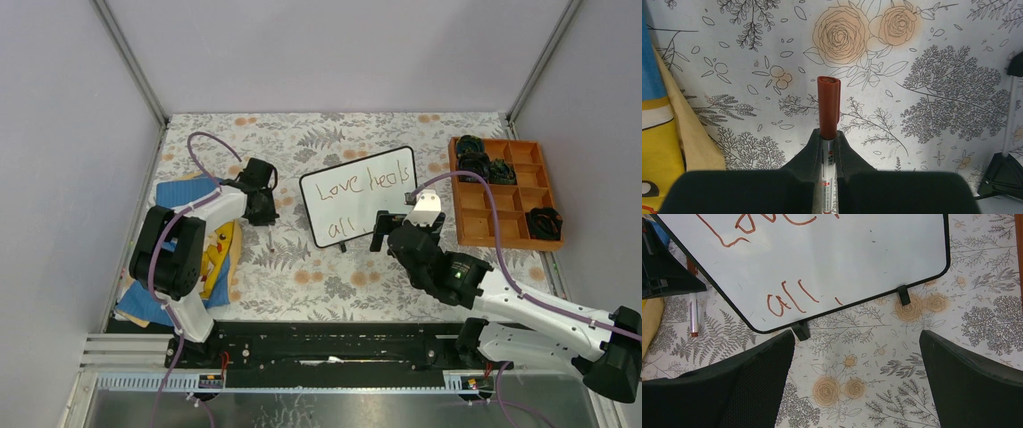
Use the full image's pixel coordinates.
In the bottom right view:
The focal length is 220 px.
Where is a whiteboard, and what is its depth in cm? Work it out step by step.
Position in the image: (855, 260)
Endpoints: (694, 262), (950, 262)
Apparent size = 950 − 694 = 256 px
True size ≈ 31.8 cm
Depth = focal length × true size ÷ apparent size = 220 × 31.8 ÷ 256 = 27.3 cm
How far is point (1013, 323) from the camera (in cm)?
30.1
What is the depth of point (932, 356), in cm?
13.0
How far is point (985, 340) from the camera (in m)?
0.300
